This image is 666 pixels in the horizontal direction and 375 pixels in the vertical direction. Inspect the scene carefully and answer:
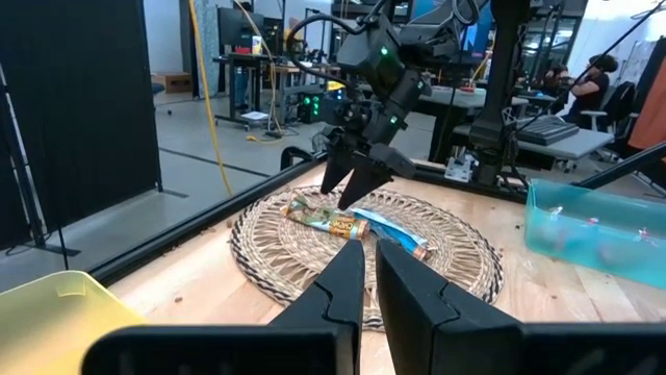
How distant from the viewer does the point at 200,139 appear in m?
4.054

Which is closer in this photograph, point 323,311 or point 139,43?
point 323,311

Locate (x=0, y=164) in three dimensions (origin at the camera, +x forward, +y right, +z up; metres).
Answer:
(1.612, -1.619, 0.128)

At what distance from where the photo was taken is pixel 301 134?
4695 mm

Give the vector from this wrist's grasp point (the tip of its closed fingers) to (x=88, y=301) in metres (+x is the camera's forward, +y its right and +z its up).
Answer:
(0.153, -0.205, -0.068)

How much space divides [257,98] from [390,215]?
191.11 inches

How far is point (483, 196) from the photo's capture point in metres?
0.708

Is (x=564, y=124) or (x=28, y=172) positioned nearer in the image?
(x=564, y=124)

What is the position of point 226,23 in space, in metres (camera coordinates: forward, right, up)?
(4.317, -1.412, 2.155)

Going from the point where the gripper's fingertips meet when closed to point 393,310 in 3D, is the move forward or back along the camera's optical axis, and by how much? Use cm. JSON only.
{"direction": "back", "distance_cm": 2.6}

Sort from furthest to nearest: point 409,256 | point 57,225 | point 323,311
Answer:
point 57,225 → point 409,256 → point 323,311

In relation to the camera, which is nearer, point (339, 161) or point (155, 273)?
point (155, 273)

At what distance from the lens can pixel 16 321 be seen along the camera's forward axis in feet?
0.782

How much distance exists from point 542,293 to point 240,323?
35.8 centimetres

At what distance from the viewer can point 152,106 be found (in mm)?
2443

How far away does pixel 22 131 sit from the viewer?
1664 mm

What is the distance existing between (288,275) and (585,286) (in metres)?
0.382

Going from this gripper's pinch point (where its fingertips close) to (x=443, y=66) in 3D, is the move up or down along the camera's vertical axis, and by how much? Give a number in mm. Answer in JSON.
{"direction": "up", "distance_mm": 181}

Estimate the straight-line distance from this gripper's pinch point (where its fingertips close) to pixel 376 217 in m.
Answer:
0.388

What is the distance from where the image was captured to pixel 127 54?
214.8cm

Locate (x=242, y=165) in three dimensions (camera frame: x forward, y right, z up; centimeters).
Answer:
(338.5, -93.2, 25.6)

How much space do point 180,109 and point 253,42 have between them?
180.7cm

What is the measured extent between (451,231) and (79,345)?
475 mm

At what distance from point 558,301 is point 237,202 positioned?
46.0 centimetres

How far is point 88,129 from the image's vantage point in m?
2.001

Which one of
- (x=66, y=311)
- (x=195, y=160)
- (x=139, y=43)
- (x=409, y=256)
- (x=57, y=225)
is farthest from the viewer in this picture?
(x=195, y=160)

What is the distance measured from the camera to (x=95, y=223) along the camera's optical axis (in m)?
2.117
